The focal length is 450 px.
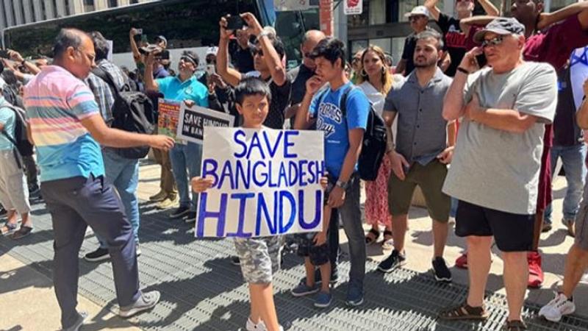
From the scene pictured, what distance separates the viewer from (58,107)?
2.67 meters

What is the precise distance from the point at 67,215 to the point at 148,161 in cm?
614

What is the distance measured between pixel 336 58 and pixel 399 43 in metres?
22.4

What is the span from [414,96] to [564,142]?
6.21 feet

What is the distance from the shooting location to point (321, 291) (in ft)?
10.5

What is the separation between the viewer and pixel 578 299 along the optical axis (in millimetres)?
3062

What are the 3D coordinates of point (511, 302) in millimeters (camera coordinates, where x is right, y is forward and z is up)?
(1295, 2660, -815)

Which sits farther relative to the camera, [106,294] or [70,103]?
[106,294]

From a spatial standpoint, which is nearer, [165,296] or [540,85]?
[540,85]

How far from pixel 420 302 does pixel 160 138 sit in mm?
2094

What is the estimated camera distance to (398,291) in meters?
3.32

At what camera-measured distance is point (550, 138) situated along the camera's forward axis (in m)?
3.06

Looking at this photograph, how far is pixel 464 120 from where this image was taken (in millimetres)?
2668

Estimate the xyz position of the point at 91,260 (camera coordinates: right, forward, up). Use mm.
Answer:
(-1887, 4172, -880)

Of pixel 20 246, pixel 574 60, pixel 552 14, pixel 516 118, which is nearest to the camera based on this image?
pixel 516 118

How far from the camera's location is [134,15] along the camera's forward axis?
14.3 metres

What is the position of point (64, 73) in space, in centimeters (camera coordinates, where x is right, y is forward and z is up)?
(-138, 268, 55)

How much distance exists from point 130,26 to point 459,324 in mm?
14402

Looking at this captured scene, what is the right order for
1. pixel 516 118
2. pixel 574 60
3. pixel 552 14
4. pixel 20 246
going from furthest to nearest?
pixel 20 246, pixel 574 60, pixel 552 14, pixel 516 118

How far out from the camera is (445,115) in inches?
105

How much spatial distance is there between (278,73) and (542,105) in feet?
5.64

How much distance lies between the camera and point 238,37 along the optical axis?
4.68 meters

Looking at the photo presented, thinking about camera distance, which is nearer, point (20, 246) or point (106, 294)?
point (106, 294)
